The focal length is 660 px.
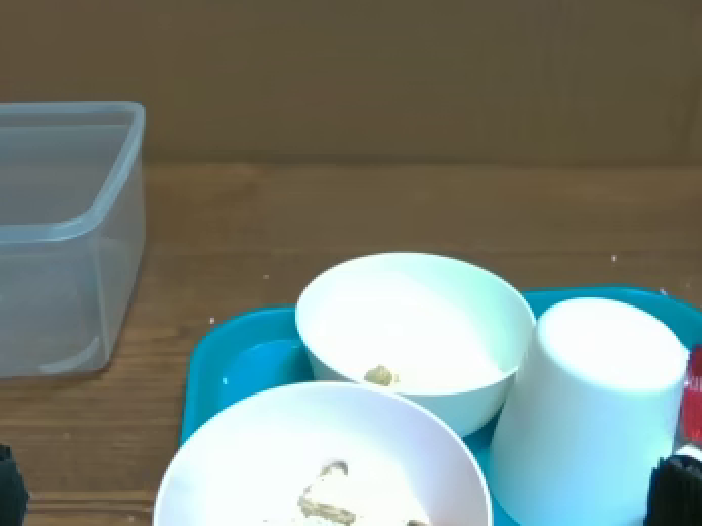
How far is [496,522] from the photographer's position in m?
0.284

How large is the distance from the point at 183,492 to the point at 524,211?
1.267ft

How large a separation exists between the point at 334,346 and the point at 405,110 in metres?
0.293

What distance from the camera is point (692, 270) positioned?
1.552 ft

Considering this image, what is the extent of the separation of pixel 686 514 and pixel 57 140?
45.4 cm

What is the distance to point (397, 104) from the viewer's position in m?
0.585

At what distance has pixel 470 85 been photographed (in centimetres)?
58.0

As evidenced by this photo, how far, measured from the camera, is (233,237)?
49.7 cm

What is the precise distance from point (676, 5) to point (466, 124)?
0.199 m

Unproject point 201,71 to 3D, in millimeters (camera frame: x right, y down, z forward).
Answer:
(-129, -164, 559)

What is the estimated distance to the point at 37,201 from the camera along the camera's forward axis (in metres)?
0.471

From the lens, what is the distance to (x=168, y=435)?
0.327 m

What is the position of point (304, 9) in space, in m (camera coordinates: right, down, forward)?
(-0.039, -0.209, 0.536)

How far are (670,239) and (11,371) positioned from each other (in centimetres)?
46.5

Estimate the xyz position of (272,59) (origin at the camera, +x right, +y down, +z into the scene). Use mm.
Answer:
(-68, -174, 557)

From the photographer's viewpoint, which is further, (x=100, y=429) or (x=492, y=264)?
(x=492, y=264)

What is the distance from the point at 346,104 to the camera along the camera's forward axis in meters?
0.582

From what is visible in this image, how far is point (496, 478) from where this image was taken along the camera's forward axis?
0.964 feet

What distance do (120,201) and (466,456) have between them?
217mm

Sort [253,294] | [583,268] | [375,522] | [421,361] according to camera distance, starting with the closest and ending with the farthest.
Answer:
1. [375,522]
2. [421,361]
3. [253,294]
4. [583,268]

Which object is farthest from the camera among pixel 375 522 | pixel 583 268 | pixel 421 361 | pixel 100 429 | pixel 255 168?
pixel 255 168

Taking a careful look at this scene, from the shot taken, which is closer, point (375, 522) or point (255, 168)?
point (375, 522)

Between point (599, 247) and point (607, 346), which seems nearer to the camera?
point (607, 346)
